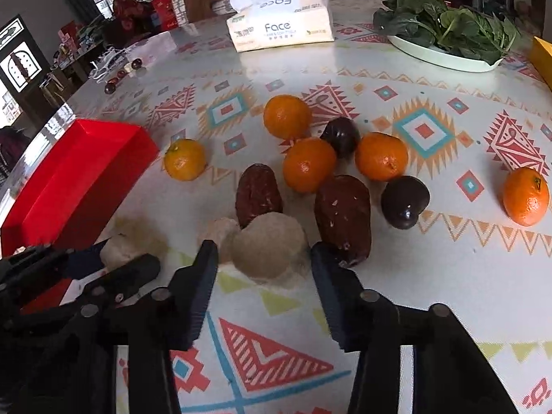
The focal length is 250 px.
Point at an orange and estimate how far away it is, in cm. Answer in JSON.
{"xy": [310, 160], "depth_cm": 13.4}
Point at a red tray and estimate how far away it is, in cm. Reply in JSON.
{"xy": [70, 197], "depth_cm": 23.9}
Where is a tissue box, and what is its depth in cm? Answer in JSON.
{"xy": [285, 21], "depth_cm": 26.9}
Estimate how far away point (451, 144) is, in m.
0.144
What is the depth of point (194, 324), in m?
0.072
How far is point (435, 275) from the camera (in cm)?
10.2
